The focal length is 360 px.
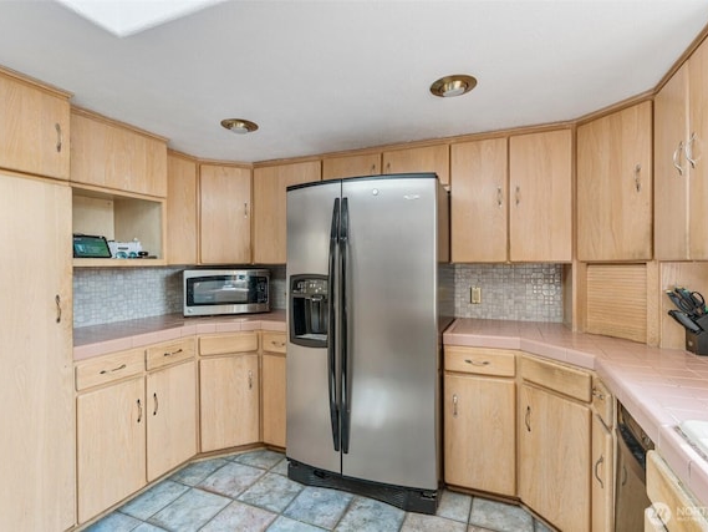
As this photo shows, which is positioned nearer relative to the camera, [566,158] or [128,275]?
[566,158]

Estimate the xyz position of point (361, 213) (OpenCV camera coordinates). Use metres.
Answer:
(0.04, -0.28, 1.90)

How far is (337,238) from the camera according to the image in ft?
6.31

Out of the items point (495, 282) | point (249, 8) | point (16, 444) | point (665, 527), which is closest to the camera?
point (665, 527)

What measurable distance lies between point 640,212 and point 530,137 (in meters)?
0.71

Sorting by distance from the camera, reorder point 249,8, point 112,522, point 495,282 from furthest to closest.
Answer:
point 495,282 → point 112,522 → point 249,8

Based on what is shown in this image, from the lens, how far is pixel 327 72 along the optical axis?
4.86 feet

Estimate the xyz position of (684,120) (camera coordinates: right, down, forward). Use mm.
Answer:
(1253, -551, 1312)

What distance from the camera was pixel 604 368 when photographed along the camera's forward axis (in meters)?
1.39

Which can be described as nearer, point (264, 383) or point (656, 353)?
point (656, 353)

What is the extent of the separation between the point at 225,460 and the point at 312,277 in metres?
1.43

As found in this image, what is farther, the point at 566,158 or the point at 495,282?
the point at 495,282

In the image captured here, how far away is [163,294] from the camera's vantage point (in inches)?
110

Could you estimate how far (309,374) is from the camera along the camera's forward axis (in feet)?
6.78

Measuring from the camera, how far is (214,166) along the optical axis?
2.73m

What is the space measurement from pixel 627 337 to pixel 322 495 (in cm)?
184

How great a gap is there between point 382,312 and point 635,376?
3.49ft

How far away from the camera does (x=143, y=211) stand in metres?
2.38

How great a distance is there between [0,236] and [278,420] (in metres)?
1.78

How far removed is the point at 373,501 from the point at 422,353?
90 cm

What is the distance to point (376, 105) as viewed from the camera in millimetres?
1789

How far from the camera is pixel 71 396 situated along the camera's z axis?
1.68 meters

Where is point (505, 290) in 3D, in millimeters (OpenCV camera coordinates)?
(1036, 169, 2394)
